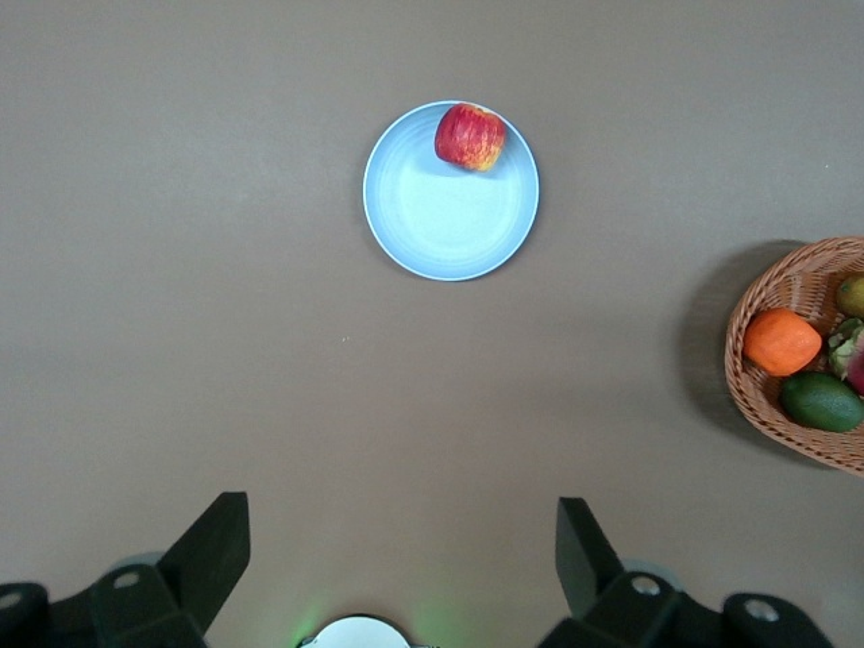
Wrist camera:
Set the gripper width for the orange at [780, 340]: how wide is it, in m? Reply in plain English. Width-wise, the orange at [780, 340] comes in at 0.073m.
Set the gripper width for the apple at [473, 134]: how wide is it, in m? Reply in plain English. Width-wise, the apple at [473, 134] comes in at 0.068m.
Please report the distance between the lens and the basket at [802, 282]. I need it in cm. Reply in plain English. The basket at [802, 282] has a depth from the camera of 60.3cm.
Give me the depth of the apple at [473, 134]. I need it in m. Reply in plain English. Seen from the camera, the apple at [473, 134] lies at a depth of 0.531m.
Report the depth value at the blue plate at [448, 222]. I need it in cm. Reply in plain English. Seen from the camera, the blue plate at [448, 222] lies at a depth of 61.4cm.
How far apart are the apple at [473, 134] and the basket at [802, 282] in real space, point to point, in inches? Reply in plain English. distance from the apple at [473, 134] to the basket at [802, 282] is roughly 16.5in
